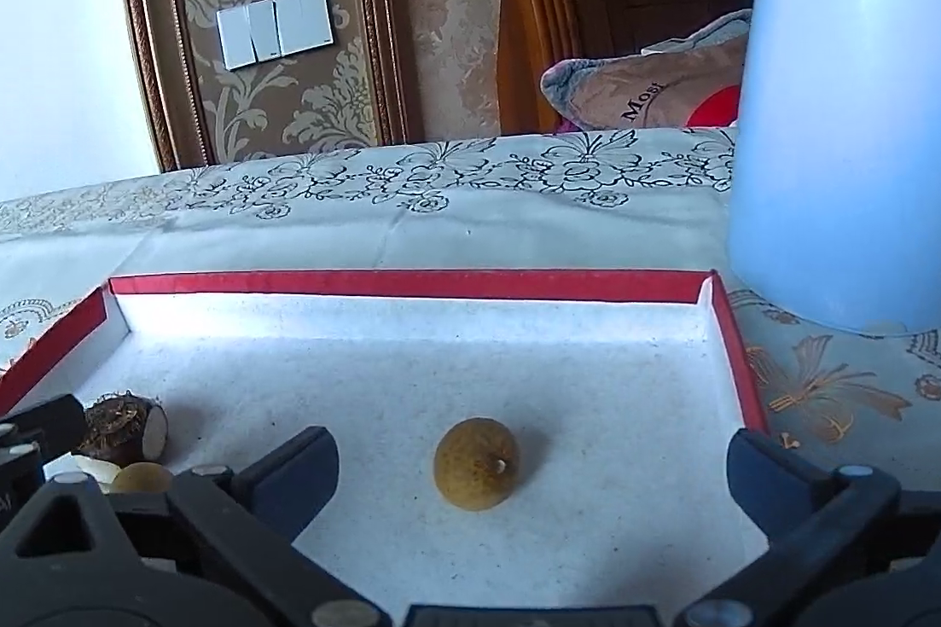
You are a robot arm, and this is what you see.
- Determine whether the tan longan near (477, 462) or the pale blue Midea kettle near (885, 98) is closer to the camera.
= tan longan
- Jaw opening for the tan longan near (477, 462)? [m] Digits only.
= 0.028
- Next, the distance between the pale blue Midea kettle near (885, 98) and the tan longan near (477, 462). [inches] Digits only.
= 8.8
